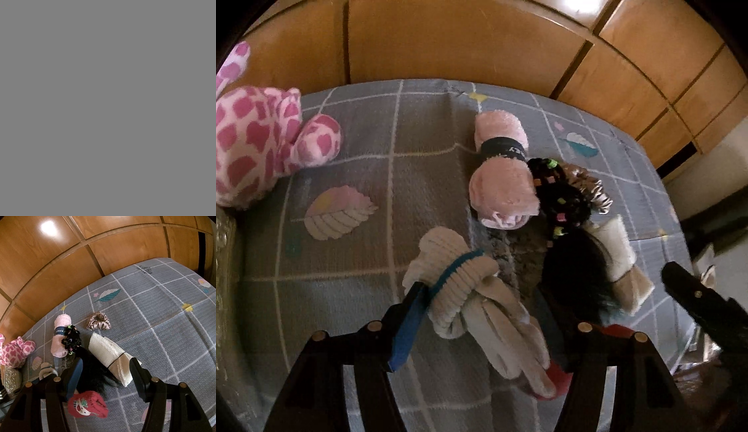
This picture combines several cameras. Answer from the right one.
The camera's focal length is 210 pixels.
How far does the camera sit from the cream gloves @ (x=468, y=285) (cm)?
Roughly 10.3 centimetres from the viewpoint.
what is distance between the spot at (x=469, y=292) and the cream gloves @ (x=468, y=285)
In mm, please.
I'd say 4 millimetres.
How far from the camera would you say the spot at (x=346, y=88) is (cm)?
18.3 centimetres or so.
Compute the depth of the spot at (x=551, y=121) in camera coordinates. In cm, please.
Looks like 26.1 centimetres.
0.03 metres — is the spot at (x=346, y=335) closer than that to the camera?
No
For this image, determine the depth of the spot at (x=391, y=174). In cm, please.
Roughly 15.9 centimetres.
